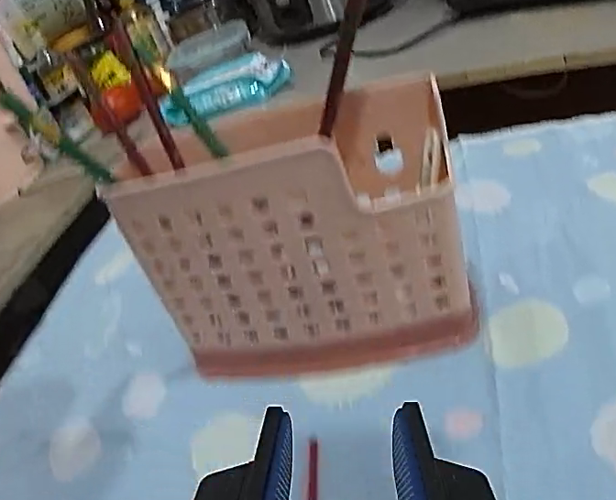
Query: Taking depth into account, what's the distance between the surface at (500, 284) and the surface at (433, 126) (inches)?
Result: 4.5 inches
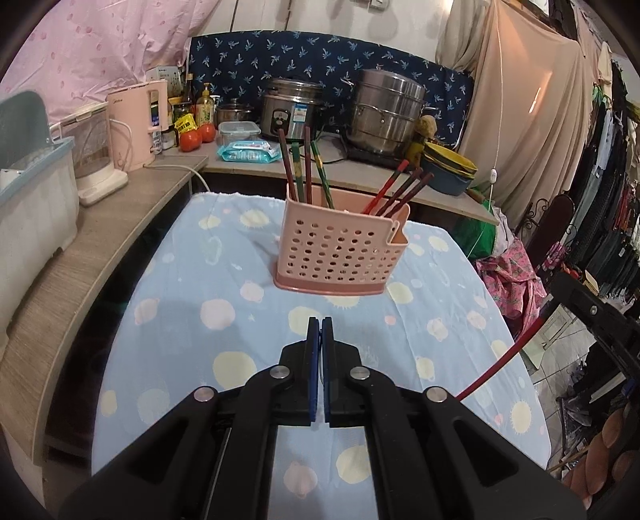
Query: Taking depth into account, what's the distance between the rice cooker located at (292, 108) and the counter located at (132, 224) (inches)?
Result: 27.7 inches
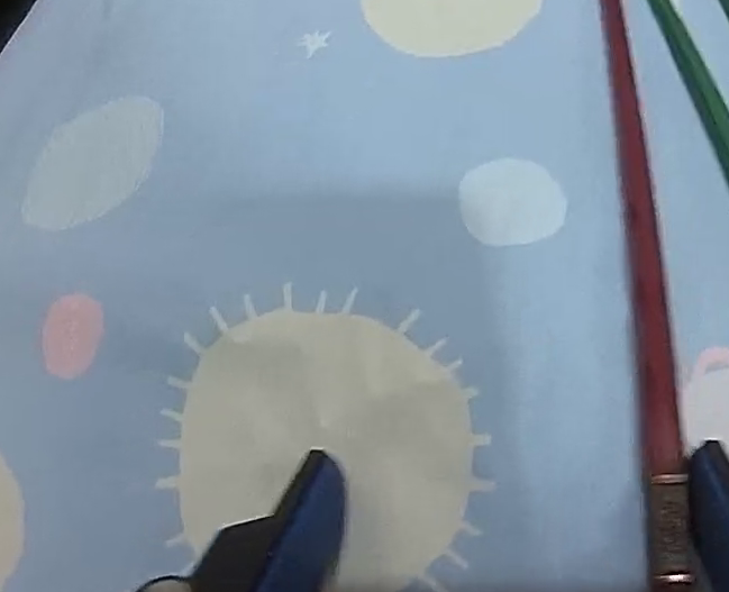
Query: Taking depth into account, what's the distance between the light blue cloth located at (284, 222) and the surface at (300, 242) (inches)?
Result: 0.3 inches
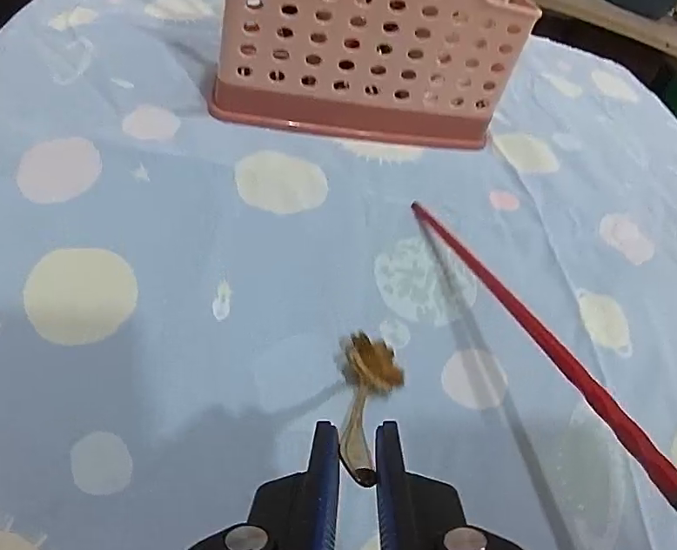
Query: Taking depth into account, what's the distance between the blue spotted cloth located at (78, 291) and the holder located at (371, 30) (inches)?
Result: 8.0 inches
